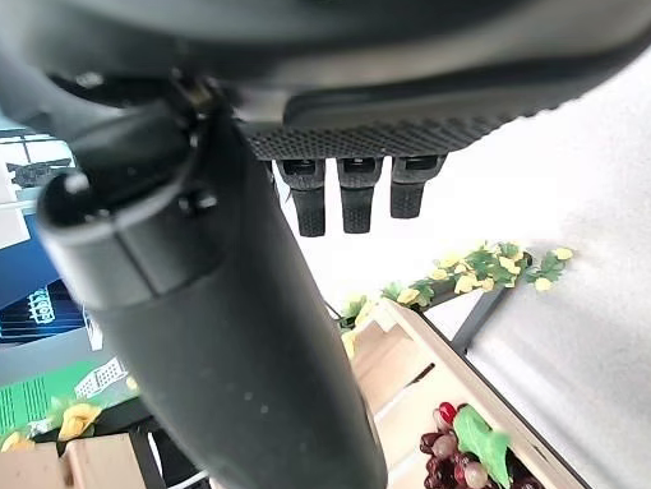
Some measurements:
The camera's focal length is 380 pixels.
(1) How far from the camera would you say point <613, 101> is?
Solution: About 24.2 inches
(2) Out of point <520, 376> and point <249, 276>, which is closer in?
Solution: Point <249, 276>
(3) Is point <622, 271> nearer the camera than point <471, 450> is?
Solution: No
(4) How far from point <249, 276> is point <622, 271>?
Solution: About 30.1 inches
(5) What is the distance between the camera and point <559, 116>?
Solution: About 26.5 inches
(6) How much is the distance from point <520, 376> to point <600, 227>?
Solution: About 13.4 inches
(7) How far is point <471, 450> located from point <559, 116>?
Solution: About 22.2 inches
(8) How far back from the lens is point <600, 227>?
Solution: About 25.8 inches
